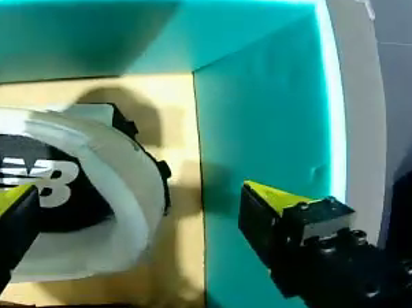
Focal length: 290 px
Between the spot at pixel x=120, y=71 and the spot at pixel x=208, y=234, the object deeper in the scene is the spot at pixel x=208, y=234.
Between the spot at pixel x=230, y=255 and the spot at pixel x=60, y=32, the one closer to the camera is the spot at pixel x=60, y=32.
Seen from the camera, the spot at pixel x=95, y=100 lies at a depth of 18.9 cm.
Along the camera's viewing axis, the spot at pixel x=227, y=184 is 19.0 cm out.
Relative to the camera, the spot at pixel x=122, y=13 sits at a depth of 7.9 cm.
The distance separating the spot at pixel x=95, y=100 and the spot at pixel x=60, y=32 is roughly 10.5 cm.
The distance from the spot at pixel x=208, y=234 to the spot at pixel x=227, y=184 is 6.1 cm.
